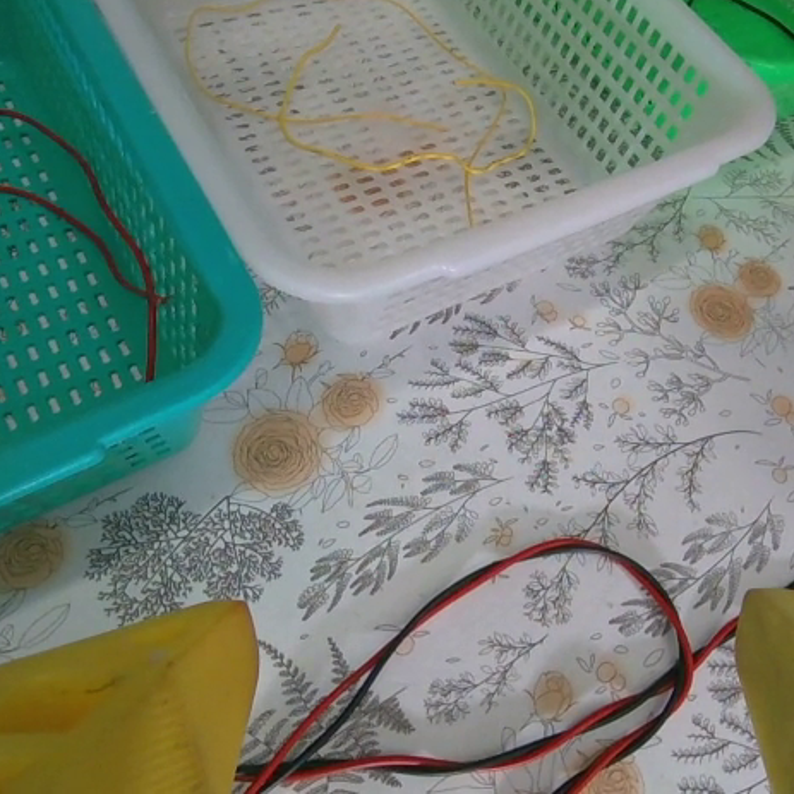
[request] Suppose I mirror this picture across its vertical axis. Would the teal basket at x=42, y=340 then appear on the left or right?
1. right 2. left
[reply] 1
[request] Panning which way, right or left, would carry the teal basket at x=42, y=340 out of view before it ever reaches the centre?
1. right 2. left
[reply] 1
